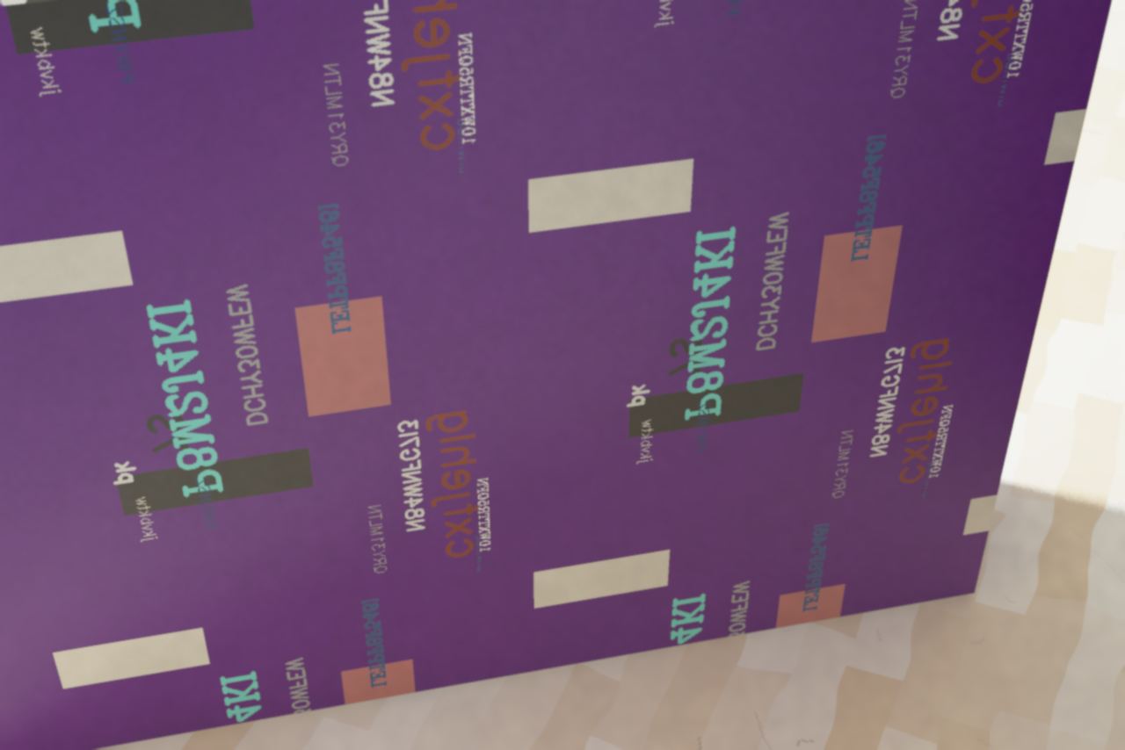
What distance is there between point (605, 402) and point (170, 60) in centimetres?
13.6

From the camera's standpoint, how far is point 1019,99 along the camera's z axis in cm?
37.7

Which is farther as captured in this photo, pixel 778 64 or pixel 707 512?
pixel 707 512

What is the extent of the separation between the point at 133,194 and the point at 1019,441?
309mm

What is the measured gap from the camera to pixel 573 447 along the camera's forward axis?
41.4 centimetres

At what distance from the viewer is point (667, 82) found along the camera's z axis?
13.92 inches

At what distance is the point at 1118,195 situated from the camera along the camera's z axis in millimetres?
644

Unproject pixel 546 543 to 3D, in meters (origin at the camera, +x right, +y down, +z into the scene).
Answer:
(-0.004, 0.043, 0.434)

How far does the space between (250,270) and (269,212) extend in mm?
15

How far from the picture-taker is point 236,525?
0.406m

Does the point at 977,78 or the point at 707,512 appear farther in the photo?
the point at 707,512

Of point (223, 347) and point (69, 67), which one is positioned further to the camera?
point (223, 347)

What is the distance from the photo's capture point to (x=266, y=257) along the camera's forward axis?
0.359 metres

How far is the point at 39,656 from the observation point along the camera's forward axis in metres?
0.418

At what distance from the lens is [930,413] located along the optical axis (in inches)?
17.14

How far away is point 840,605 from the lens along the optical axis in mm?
477

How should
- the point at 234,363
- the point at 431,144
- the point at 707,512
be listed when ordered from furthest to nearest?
the point at 707,512 → the point at 234,363 → the point at 431,144

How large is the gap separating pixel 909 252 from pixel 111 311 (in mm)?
182

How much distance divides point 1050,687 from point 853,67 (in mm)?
195

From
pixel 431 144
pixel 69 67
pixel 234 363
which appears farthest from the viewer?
pixel 234 363

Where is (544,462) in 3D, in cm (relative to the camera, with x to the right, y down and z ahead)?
(-0.4, 2.1, 41.5)

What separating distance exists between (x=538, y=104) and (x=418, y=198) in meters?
0.033

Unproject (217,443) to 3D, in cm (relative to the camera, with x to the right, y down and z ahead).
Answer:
(-7.9, 1.6, 38.8)
